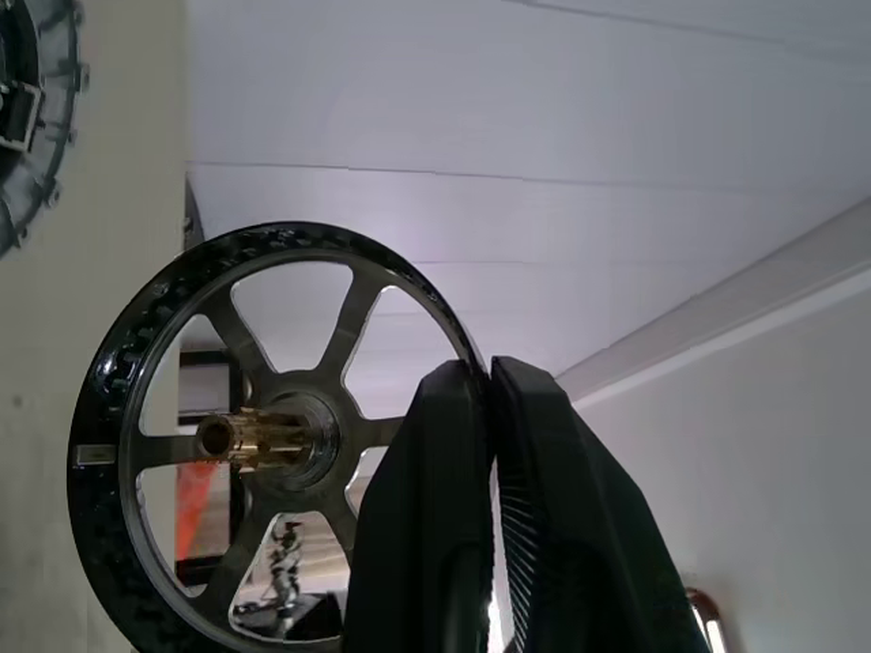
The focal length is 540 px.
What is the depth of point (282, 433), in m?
0.095
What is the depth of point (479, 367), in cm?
9.0
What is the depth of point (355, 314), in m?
0.102
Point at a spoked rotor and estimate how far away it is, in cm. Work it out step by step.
Position in the image: (297, 438)
Endpoints: (94, 359), (345, 493)
Apparent size = √((345 − 94)² + (493 − 359)²) = 285 px
True size ≈ 5.5 cm
Distance from the camera = focal length × true size ÷ apparent size = 540 × 5.5 ÷ 285 = 10.4 cm
